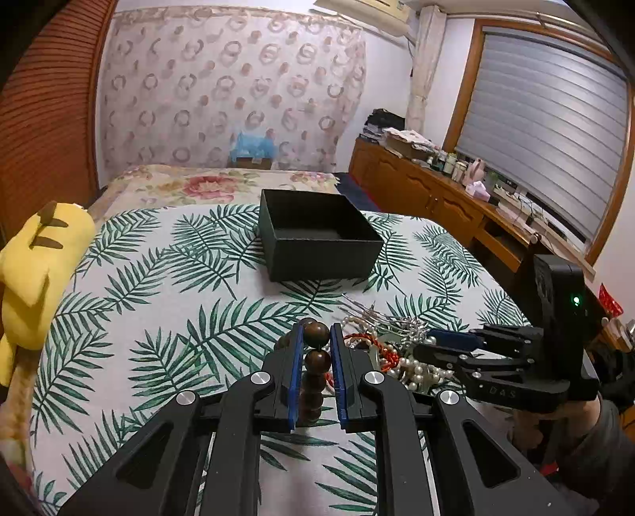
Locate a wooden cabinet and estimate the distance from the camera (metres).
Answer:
(437, 199), 1.413 metres

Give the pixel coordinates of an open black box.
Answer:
[318,238]

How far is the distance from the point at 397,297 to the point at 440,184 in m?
1.426

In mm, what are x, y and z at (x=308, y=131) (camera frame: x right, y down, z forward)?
(-80, -1242, 1932)

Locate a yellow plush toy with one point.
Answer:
(36, 262)

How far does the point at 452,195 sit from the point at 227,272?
148.6cm

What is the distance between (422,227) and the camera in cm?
48.5

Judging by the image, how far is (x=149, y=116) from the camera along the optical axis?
4.316ft

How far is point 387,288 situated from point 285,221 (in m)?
0.171

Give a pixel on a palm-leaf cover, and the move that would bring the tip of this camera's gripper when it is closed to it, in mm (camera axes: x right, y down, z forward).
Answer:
[159, 318], offset (-148, 10, 61)

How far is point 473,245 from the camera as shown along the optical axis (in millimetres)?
1240

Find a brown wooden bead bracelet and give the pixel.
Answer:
[316,359]

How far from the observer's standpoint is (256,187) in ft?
3.852

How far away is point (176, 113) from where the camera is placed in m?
1.413

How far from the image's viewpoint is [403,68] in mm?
1690

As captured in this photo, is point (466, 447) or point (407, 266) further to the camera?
point (407, 266)

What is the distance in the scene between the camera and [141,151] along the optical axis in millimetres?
1470

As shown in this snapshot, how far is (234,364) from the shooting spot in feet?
0.594

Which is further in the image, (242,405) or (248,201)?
(248,201)

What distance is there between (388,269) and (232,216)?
0.243 metres

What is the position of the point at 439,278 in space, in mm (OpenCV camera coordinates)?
(190, 13, 346)

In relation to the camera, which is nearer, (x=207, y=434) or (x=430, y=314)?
(x=207, y=434)
